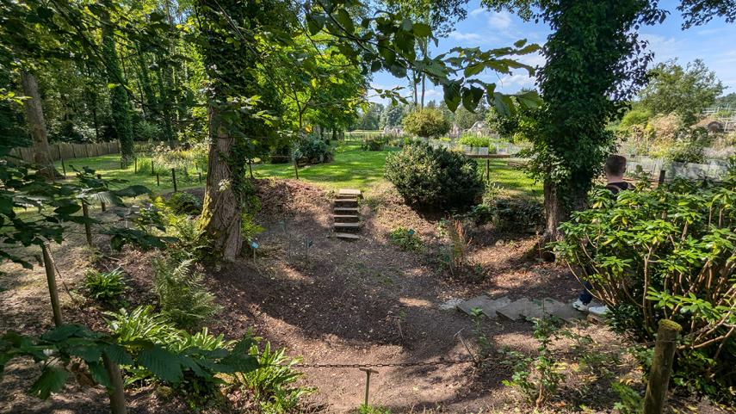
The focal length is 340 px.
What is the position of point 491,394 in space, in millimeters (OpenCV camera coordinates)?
(1228, 1859, 3389)

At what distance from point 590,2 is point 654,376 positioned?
6.54 meters

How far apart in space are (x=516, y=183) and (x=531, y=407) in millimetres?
9645

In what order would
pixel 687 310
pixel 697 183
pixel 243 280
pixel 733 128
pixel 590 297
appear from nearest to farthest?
pixel 687 310 → pixel 697 183 → pixel 590 297 → pixel 243 280 → pixel 733 128

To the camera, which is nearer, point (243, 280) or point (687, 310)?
point (687, 310)

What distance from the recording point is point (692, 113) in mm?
34906

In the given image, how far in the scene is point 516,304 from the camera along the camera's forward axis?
18.2ft

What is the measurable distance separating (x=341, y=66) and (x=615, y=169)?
4071mm

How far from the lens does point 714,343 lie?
102 inches

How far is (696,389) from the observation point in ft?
8.69

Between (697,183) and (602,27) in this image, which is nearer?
(697,183)

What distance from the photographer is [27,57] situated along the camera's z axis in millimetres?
2764

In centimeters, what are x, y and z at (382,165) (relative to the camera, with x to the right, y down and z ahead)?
(72, -204, 1689)

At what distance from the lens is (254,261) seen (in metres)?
6.74

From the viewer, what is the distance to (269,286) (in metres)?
6.28

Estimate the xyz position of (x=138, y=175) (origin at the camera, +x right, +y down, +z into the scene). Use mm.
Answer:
(-9481, -1314, 14109)

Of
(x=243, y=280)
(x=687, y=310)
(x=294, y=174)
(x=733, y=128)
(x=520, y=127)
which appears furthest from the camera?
(x=733, y=128)

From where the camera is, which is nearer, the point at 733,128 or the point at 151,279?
the point at 151,279

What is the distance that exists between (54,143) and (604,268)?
29671 mm

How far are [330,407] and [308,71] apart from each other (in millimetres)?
3354

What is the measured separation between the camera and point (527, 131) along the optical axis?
7379 millimetres

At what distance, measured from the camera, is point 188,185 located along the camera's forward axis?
11789mm

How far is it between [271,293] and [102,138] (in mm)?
30261
